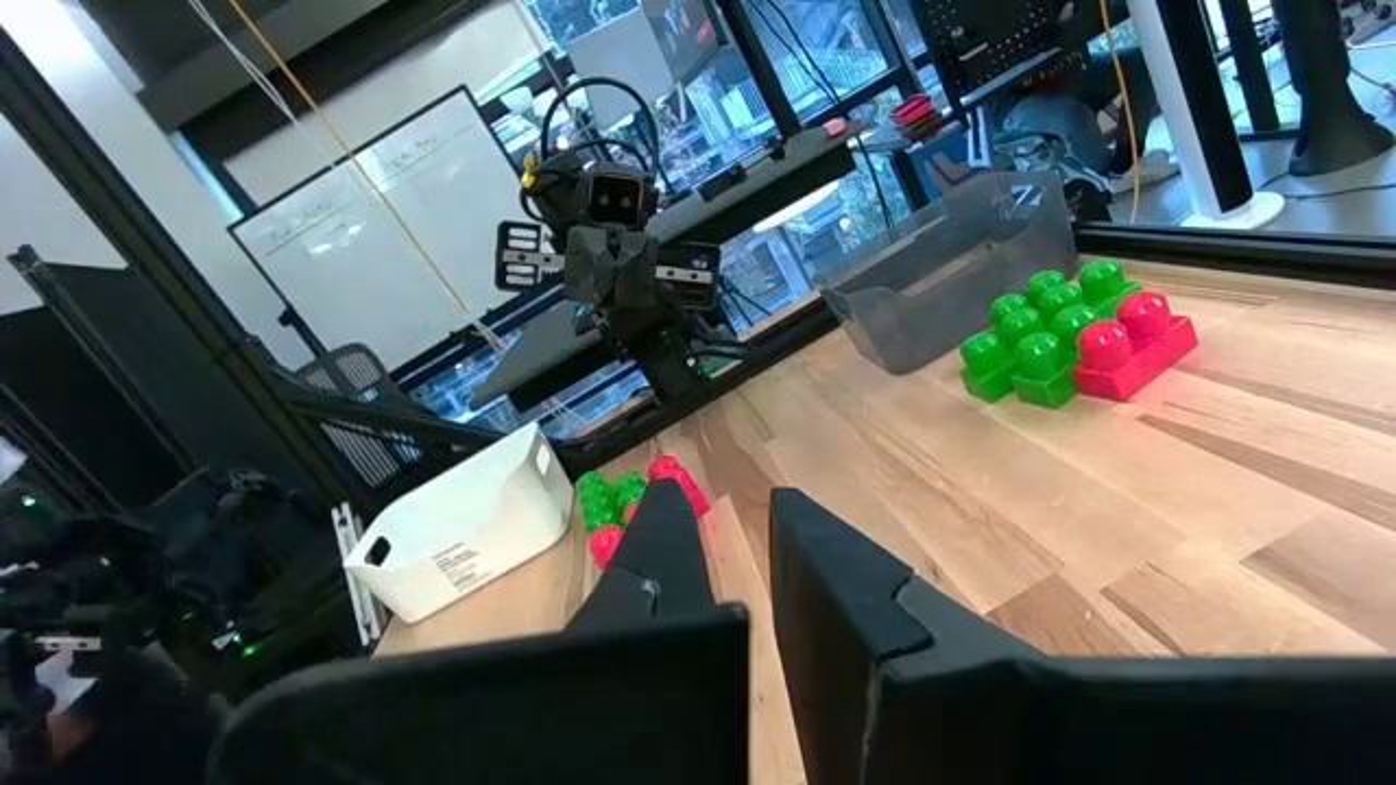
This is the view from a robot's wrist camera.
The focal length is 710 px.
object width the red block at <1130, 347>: 4.2 centimetres
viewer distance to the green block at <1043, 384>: 42.7 centimetres
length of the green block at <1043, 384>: 4.4 centimetres
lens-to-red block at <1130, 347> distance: 40.2 centimetres
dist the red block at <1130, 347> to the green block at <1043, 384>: 5.0 centimetres
